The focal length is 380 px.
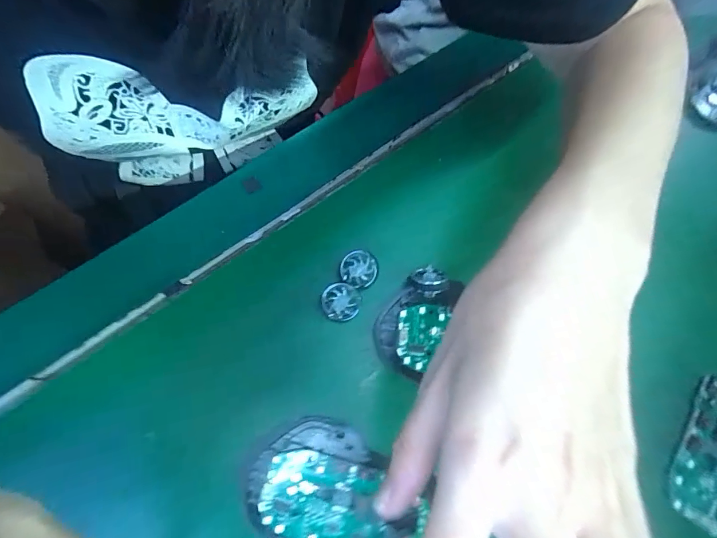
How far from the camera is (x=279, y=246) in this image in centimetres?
28.1

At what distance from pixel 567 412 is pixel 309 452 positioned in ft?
0.531

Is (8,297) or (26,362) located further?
(8,297)

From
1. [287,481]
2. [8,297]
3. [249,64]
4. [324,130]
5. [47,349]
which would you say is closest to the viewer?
[249,64]

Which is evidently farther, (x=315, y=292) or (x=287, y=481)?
(x=315, y=292)

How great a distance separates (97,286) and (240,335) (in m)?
0.103

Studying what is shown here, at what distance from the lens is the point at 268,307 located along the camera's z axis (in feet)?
0.908

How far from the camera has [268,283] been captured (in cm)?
27.8

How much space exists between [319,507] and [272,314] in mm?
126

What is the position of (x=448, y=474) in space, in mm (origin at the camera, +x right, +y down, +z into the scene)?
(28, 64, 118)

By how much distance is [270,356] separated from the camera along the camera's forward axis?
271mm

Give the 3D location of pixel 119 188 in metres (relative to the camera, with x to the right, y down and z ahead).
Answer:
(-0.224, -0.075, 0.355)

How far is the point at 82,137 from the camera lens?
230mm

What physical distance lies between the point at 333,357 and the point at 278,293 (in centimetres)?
6.2

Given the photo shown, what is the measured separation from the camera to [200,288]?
0.271m

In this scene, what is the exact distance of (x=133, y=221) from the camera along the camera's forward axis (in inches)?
14.55

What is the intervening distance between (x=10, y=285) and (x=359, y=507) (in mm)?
676

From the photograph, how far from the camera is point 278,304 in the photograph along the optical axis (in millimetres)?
277

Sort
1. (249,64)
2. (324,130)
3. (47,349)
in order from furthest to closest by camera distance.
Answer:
1. (324,130)
2. (47,349)
3. (249,64)

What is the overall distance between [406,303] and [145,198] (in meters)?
0.272

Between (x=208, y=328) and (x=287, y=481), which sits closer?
(x=287, y=481)

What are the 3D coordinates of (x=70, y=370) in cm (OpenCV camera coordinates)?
(-18.9, 6.7, 24.9)

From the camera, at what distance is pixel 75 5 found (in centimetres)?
17.1
